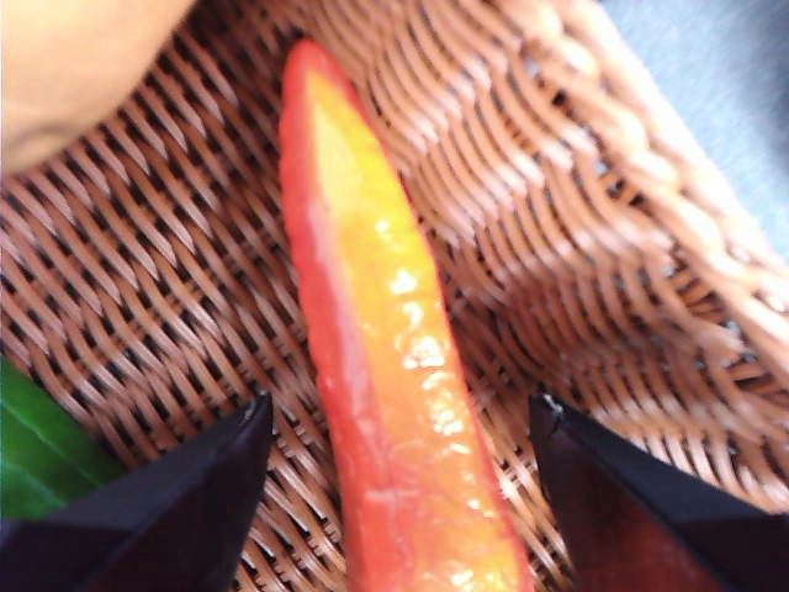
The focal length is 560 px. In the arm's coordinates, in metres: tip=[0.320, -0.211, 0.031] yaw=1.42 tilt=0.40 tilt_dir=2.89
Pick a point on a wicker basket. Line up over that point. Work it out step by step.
Wicker basket: pixel (617, 247)
Going straight down, the gripper lands at: (401, 401)
Error right in the image ≈ 0.039 m
Error up in the image ≈ 0.034 m
Image right, in the arm's axes = (cos(yaw), sin(yaw)) = (cos(1.42), sin(1.42)) = (0.150, 0.989)
Image up, in the arm's axes = (-sin(yaw), cos(yaw)) = (-0.989, 0.150)
Move = error right × image right + error up × image up = 0.039 × (0.150, 0.989) + 0.034 × (-0.989, 0.150) = (-0.028, 0.044) m
Goal = tip + move = (0.320, -0.211) + (-0.028, 0.044) = (0.292, -0.167) m
Length of the move = √((-0.028)² + 0.044²) = 0.052 m
Already lined up (within 0.02 m)? 0.052 ≥ 0.02, so no
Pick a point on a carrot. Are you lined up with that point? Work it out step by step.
Carrot: pixel (381, 370)
Going straight down, the gripper lands at: (401, 401)
Error right in the image ≈ -0.006 m
Error up in the image ≈ 0.011 m
Image right, in the arm's axes = (cos(yaw), sin(yaw)) = (cos(1.42), sin(1.42)) = (0.150, 0.989)
Image up, in the arm's axes = (-sin(yaw), cos(yaw)) = (-0.989, 0.150)
Move = error right × image right + error up × image up = -0.006 × (0.150, 0.989) + 0.011 × (-0.989, 0.150) = (-0.012, -0.004) m
Goal = tip + move = (0.320, -0.211) + (-0.012, -0.004) = (0.308, -0.215) m
Length of the move = √((-0.012)² + (-0.004)²) = 0.013 m
Lined up (within 0.02 m)? 0.013 < 0.02, so yes
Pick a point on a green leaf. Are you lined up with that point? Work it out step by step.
Green leaf: pixel (38, 445)
Going straight down, the gripper lands at: (401, 401)
Error right in the image ≈ -0.074 m
Error up in the image ≈ -0.003 m
Image right, in the arm's axes = (cos(yaw), sin(yaw)) = (cos(1.42), sin(1.42)) = (0.150, 0.989)
Image up, in the arm's axes = (-sin(yaw), cos(yaw)) = (-0.989, 0.150)
Move = error right × image right + error up × image up = -0.074 × (0.150, 0.989) + (-0.003) × (-0.989, 0.150) = (-0.008, -0.074) m
Goal = tip + move = (0.320, -0.211) + (-0.008, -0.074) = (0.312, -0.285) m
Length of the move = √((-0.008)² + (-0.074)²) = 0.074 m
Lined up (within 0.02 m)? 0.074 ≥ 0.02, so no
